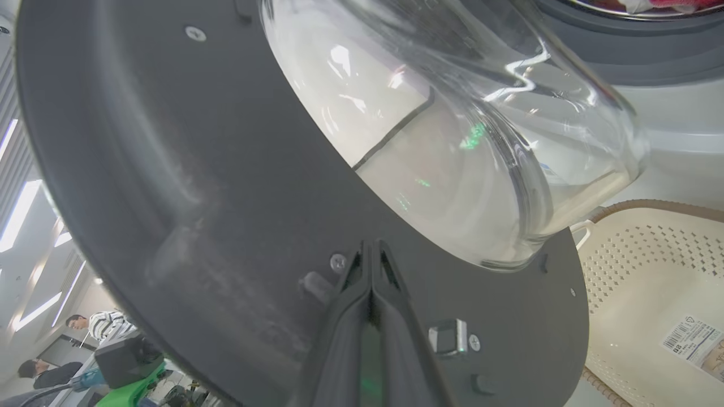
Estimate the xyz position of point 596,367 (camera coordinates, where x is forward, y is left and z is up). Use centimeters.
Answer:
(37.5, -33.4, -23.3)

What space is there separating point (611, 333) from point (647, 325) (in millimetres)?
47

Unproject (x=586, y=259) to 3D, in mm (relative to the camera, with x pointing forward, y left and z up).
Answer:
(406, -340, -86)

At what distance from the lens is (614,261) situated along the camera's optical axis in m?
0.40

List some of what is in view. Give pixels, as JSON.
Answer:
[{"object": "striped shirt", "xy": [107, 324]}]

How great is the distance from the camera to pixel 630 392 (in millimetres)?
344

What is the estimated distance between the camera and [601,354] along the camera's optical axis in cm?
40.3

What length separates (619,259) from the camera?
392 mm

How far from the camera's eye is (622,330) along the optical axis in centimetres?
40.2

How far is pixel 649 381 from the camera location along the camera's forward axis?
1.130 ft

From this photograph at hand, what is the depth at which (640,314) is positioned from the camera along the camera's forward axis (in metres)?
0.39

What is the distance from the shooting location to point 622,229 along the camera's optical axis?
1.273 feet

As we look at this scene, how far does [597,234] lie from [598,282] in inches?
3.01
